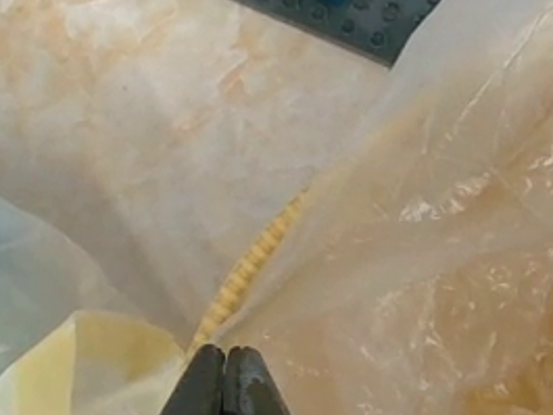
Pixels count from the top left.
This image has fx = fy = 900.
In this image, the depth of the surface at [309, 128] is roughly 461 mm.
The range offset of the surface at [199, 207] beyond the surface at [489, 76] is 308 mm.
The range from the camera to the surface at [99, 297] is 377 mm.
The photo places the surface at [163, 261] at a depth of 462 mm.
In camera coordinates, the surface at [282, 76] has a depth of 466 mm.
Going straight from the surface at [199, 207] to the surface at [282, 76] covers 80 mm.
